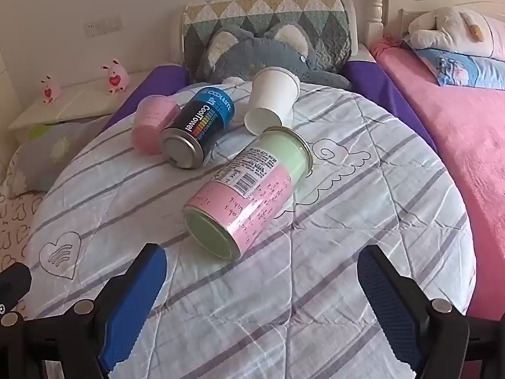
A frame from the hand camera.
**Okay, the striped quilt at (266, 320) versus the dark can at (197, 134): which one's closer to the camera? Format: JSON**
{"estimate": "striped quilt"}

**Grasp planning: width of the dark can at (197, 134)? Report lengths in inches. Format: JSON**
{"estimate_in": 2.3}

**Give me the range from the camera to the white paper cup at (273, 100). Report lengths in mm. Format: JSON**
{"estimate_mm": 373}

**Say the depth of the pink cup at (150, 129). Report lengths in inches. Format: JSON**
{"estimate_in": 14.1}

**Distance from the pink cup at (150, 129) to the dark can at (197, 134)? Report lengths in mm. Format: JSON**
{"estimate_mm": 77}

